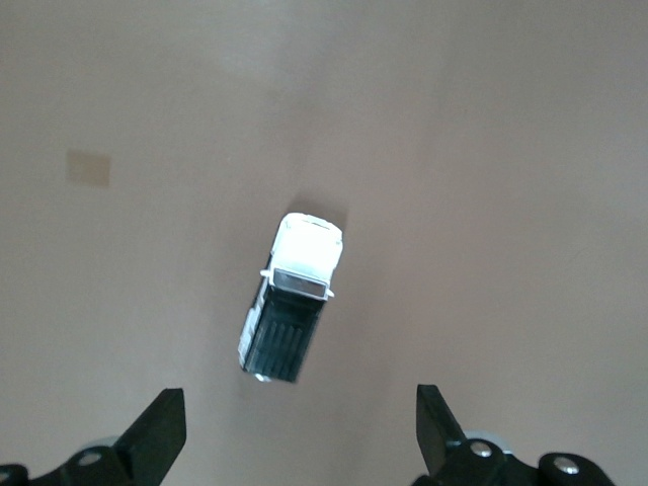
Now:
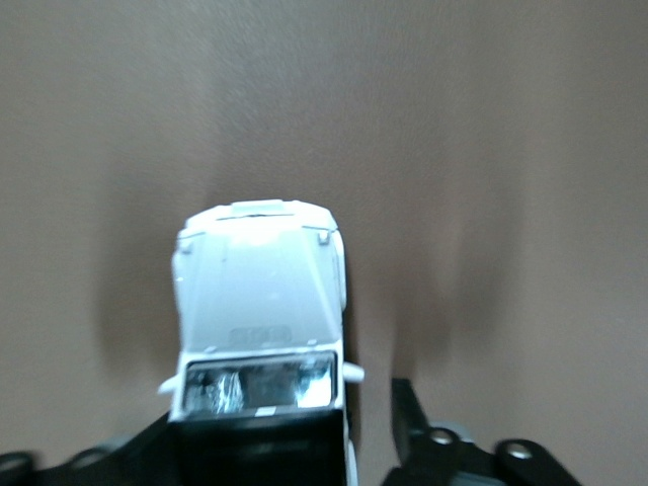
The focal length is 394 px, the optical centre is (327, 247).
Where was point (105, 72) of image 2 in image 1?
[223, 360]
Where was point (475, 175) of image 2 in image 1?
[347, 418]
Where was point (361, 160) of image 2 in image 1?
[307, 406]
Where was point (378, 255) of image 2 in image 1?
[303, 438]
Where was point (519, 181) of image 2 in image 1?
[362, 423]
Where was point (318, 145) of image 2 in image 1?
[293, 398]
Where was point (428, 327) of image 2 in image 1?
[314, 465]
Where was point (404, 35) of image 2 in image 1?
[335, 370]
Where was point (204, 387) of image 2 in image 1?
moved
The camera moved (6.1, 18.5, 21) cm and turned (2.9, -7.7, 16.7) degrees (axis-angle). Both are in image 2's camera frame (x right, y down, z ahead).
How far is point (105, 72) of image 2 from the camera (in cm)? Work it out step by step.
Match in image 1: (223, 360)
Lens distortion: small
Without the rotation = (223, 360) rotated by (-2.9, 7.7, -16.7) degrees = (315, 397)
Parallax in y = 397 − 72 = 325 px
Pixels from centre = 397 − 247 = 150 px
Depth = (focal length × move down − pixels from centre × move ahead) ÷ parallax = (394 × 18.5 − 150 × 21) ÷ 325 = (7289 − 3150) ÷ 325 = 4139 ÷ 325 = 12.7 cm
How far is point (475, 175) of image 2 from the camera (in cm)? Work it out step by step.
Match in image 1: (347, 418)
Lens distortion: small
Without the rotation = (347, 418) rotated by (-2.9, 7.7, -16.7) degrees = (455, 425)
Parallax in y = 425 − 175 = 250 px
Pixels from centre = 425 − 247 = 178 px
Depth = (focal length × move down − pixels from centre × move ahead) ÷ parallax = (394 × 18.5 − 178 × 21) ÷ 250 = (7289 − 3738) ÷ 250 = 3551 ÷ 250 = 14.2 cm
